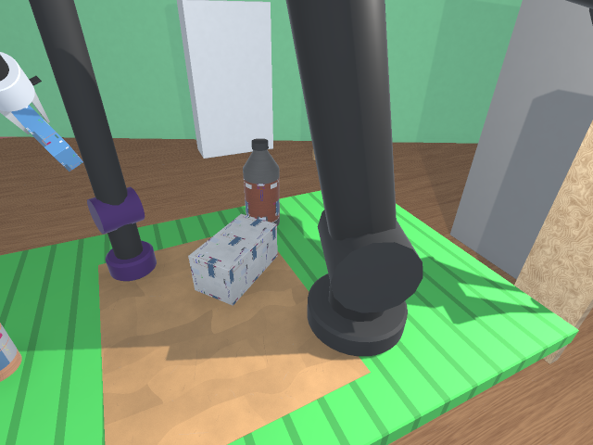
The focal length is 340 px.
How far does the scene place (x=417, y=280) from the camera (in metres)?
0.381

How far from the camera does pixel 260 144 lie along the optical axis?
1.959 feet

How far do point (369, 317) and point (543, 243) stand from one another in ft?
4.477

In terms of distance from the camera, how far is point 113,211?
1.581ft

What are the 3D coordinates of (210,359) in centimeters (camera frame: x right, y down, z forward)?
(-10.7, 17.0, 42.5)

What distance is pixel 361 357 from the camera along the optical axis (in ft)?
1.416

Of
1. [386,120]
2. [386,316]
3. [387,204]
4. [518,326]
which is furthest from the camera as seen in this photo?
[518,326]

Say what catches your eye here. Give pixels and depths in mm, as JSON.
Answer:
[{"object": "box", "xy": [233, 258], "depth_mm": 487}, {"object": "bottle", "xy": [261, 184], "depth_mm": 617}]

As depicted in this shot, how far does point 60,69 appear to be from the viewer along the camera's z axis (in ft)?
1.275

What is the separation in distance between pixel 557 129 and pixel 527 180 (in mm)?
285

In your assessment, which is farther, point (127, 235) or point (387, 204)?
point (127, 235)

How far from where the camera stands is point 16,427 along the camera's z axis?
13.90 inches

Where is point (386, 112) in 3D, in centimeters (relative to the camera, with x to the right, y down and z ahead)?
(8.2, -9.9, 30.9)

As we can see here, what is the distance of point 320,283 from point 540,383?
148.9 centimetres

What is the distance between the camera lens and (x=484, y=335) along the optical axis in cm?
46.4

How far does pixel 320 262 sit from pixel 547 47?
5.738ft

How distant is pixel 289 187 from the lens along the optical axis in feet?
9.691

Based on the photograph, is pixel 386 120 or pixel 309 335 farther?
pixel 309 335
